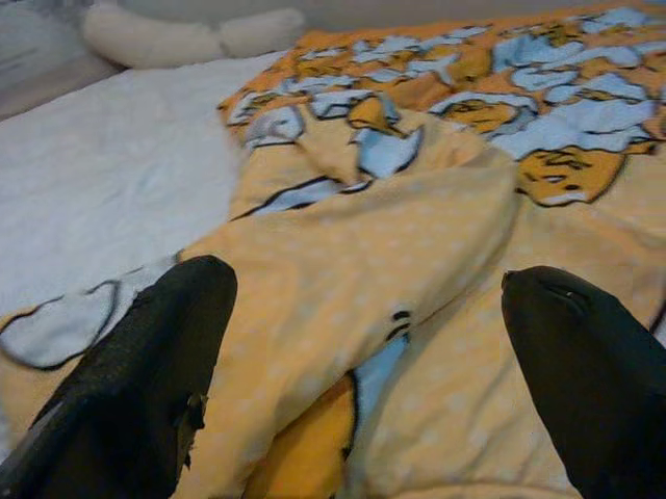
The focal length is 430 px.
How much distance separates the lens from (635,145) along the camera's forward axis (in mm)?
457

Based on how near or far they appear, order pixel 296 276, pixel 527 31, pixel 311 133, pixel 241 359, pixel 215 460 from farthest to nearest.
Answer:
pixel 527 31
pixel 311 133
pixel 296 276
pixel 241 359
pixel 215 460

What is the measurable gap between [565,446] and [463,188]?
341mm

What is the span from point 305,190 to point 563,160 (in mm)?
282

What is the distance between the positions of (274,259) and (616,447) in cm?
32.1

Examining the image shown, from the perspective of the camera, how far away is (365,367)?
282 millimetres

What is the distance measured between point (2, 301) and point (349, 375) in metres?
0.44

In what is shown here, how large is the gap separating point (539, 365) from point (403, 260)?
25.0 centimetres

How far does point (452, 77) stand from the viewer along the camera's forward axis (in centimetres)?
73.6

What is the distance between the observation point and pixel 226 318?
0.10 m

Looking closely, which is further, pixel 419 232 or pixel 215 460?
pixel 419 232

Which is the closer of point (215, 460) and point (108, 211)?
point (215, 460)

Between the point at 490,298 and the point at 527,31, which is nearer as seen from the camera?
the point at 490,298

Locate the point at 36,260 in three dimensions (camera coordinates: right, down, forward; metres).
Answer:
(-0.382, 0.009, 0.536)

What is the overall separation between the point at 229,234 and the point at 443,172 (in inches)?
8.48

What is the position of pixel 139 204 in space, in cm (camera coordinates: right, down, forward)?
(-28.2, -6.9, 60.3)

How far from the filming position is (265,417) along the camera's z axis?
25.5 cm

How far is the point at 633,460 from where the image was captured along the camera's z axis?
6.4 centimetres

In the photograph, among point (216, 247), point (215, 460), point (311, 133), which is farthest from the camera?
point (311, 133)

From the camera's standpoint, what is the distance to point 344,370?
273 millimetres

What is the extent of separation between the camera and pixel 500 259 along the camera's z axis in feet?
1.14

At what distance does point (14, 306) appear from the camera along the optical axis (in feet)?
1.54

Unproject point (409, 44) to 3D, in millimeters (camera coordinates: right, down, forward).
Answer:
(174, -511, 1034)
